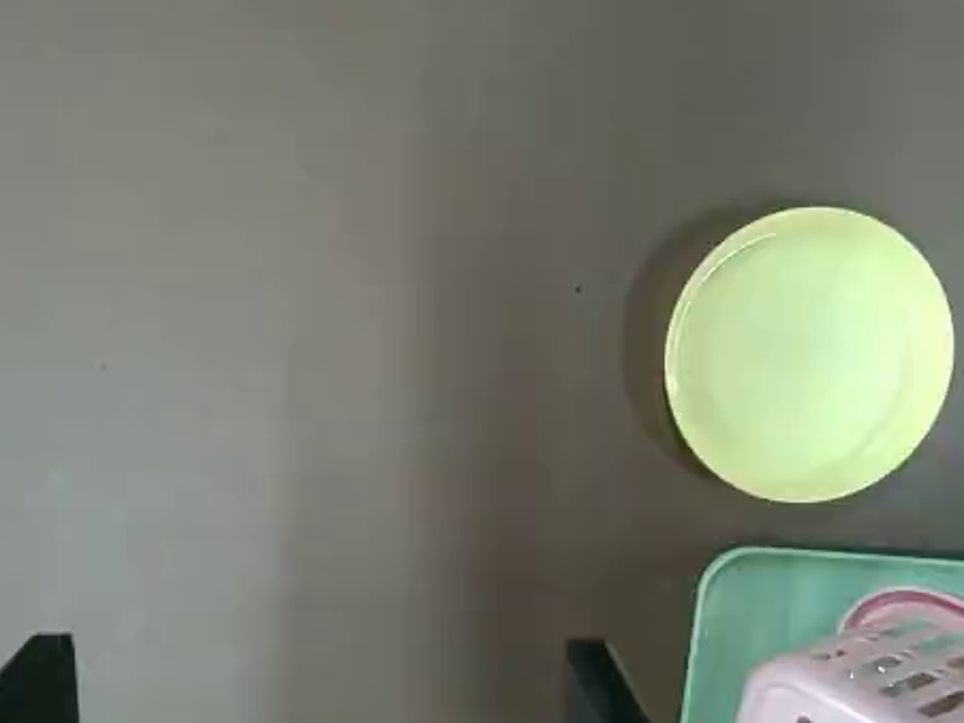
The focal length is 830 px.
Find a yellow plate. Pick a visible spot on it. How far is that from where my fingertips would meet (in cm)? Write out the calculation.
Where the fingertips would meet: at (325, 651), depth ≈ 15.6 cm
Yellow plate: at (809, 349), depth ≈ 52.7 cm
Forward = object depth - fingertip depth = 52.7 - 15.6 = 37.1 cm
Right of the fingertips ≈ 28.9 cm
Down from the fingertips ≈ -7.1 cm
Straight-line distance = sqrt(forward^2 + right^2 + down^2) = sqrt(37.1^2 + 28.9^2 + (-7.1)^2) = 47.6 cm
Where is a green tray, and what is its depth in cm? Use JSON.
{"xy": [766, 600], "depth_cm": 54.5}
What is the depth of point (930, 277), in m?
0.51
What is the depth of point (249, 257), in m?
0.51
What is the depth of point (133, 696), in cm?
54.0
